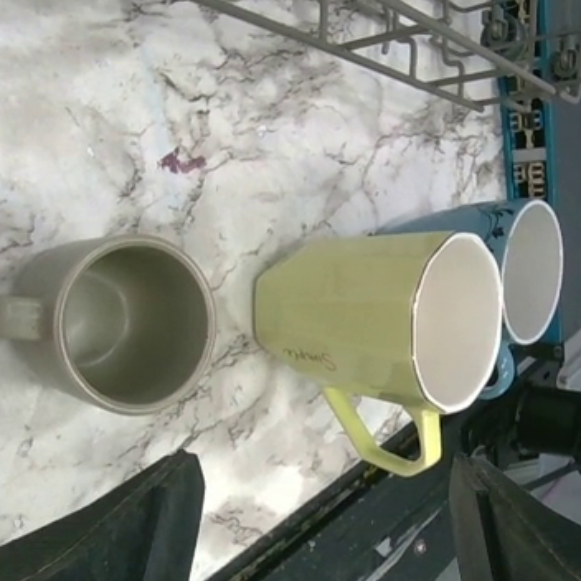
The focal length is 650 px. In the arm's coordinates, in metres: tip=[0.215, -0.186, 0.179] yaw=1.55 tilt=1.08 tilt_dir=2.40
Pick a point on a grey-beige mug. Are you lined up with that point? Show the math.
Grey-beige mug: at (111, 316)
Where the gripper would land, going straight down: (5, 397)
Offset right in the picture ≈ 0.041 m
Offset up in the picture ≈ 0.031 m
Picture right, in the arm's axes = (cos(yaw), sin(yaw)) = (cos(1.55), sin(1.55)) = (0.021, 1.000)
Picture up, in the arm's axes = (-sin(yaw), cos(yaw)) = (-1.000, 0.021)
Move = offset right × picture right + offset up × picture up = 0.041 × (0.021, 1.000) + 0.031 × (-1.000, 0.021) = (-0.030, 0.042) m
Target = tip + move = (0.215, -0.186) + (-0.030, 0.042) = (0.185, -0.144) m
Distance to move = √((-0.030)² + 0.042²) = 0.052 m
Lined up (within 0.02 m)? 0.052 ≥ 0.02, so no
